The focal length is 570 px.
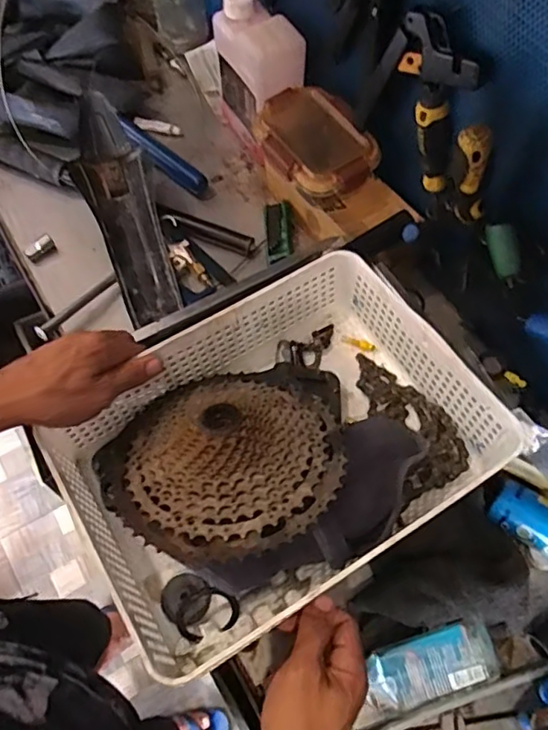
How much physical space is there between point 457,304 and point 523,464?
0.21 metres

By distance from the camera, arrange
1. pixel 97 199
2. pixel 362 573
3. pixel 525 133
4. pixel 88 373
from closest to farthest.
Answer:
pixel 88 373 → pixel 525 133 → pixel 362 573 → pixel 97 199

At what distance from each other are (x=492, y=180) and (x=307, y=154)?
0.708 ft

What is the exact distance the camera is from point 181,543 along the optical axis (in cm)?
42.1

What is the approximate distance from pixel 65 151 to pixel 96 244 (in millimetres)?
173

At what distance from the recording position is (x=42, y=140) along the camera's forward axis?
785 mm

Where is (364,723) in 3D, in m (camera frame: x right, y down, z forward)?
(0.081, 0.321, 0.513)

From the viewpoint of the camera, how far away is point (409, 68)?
1.738 ft

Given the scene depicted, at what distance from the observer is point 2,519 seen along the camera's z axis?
1.38m

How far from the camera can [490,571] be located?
20.64 inches

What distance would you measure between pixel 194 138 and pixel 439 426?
538 millimetres

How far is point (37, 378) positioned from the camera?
436mm

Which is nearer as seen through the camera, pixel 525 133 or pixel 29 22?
pixel 525 133

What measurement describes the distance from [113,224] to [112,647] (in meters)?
0.93

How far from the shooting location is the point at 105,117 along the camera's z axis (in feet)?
2.41

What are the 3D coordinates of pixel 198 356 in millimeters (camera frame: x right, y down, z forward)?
(-71, -8, 537)

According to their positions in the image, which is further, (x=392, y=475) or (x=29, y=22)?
(x=29, y=22)

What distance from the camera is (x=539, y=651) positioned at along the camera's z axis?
53.7 centimetres

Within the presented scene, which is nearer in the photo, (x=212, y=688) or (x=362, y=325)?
(x=362, y=325)

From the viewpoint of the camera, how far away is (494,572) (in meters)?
0.52

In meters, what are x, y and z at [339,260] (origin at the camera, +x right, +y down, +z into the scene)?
(0.062, -0.099, 0.543)

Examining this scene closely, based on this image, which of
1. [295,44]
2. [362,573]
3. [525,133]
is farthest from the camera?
[295,44]

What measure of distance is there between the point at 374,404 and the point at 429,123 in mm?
249
